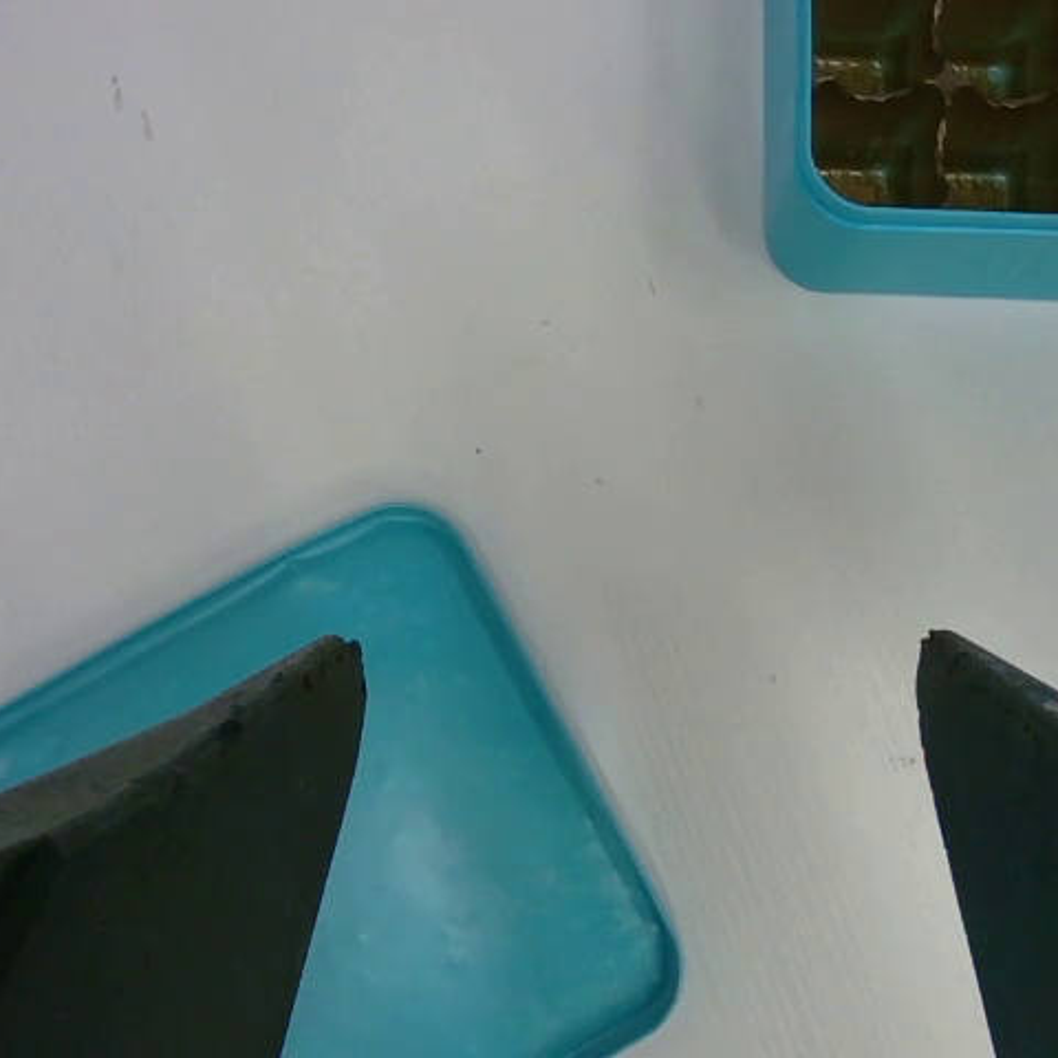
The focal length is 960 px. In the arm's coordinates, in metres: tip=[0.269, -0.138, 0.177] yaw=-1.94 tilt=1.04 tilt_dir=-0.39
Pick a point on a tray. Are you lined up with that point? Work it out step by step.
Tray: pixel (494, 937)
Where the gripper would land if it went straight down: (631, 668)
Gap right in the image ~ -0.044 m
Gap up in the image ~ -0.085 m
Image right, in the arm's axes = (cos(yaw), sin(yaw)) = (cos(-1.94), sin(-1.94)) = (-0.361, -0.933)
Image up, in the arm's axes = (-sin(yaw), cos(yaw)) = (0.933, -0.361)
Move = gap right * image right + gap up * image up = -0.044 * (-0.361, -0.933) + (-0.085) * (0.933, -0.361) = (-0.063, 0.072) m
Goal = tip + move = (0.269, -0.138) + (-0.063, 0.072) = (0.206, -0.066) m
Length of the move = sqrt((-0.063)**2 + 0.072**2) = 0.096 m
Lined up (within 0.02 m)? 0.096 >= 0.02, so no
